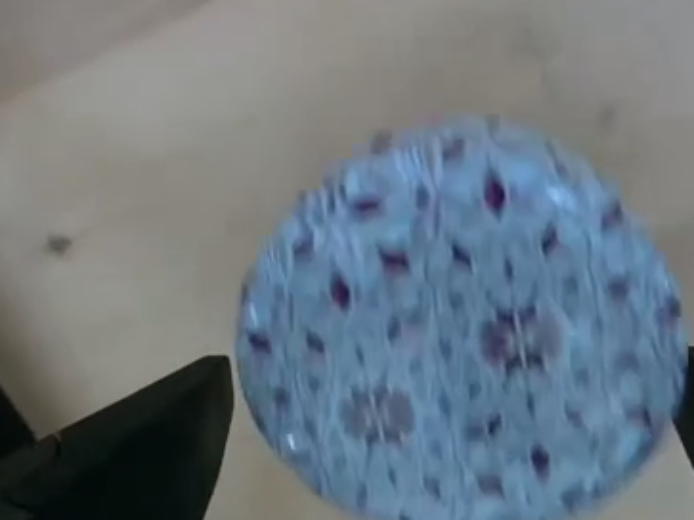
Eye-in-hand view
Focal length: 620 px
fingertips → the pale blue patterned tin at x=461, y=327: 2.4cm.
